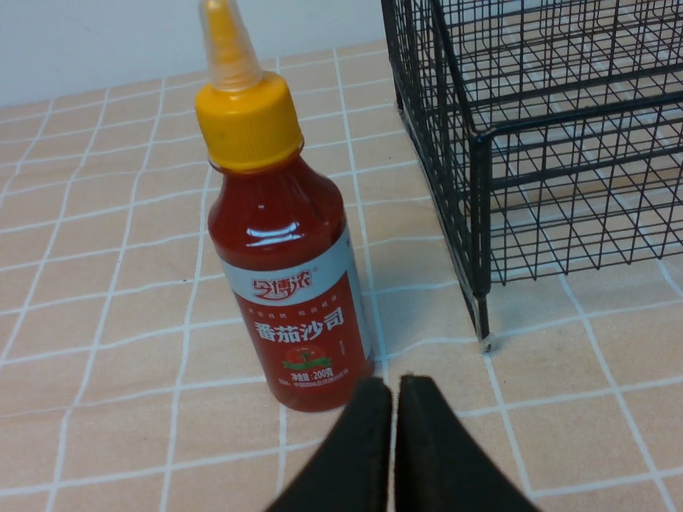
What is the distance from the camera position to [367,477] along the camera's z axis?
0.081 metres

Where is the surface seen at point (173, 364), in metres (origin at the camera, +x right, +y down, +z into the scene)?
(-0.081, 0.053, 0.318)

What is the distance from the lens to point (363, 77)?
512mm

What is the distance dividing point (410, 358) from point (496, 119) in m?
0.208

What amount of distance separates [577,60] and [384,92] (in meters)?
0.144

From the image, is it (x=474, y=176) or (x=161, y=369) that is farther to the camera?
(x=161, y=369)

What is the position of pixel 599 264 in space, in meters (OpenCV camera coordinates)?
(0.130, 0.004, 0.317)

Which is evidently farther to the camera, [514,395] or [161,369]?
[161,369]

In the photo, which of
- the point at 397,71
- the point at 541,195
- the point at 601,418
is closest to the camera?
the point at 601,418

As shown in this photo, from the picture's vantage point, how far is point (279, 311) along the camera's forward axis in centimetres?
23.7

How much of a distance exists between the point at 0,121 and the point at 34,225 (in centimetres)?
17.5

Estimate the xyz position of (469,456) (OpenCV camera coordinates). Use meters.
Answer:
(0.017, 0.027, 0.085)

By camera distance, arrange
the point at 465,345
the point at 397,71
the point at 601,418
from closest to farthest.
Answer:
the point at 601,418
the point at 465,345
the point at 397,71

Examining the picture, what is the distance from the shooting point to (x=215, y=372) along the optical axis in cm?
31.0

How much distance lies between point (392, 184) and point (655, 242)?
155mm

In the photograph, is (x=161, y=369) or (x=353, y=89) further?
(x=353, y=89)

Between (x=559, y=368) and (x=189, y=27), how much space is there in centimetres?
41.3

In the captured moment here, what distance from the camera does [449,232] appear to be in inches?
12.87

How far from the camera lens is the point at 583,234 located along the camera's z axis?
1.107 ft

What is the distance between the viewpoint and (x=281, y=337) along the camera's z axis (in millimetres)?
248

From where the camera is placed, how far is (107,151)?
483mm

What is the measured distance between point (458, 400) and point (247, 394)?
96 mm

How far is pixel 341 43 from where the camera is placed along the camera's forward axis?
56.0 cm
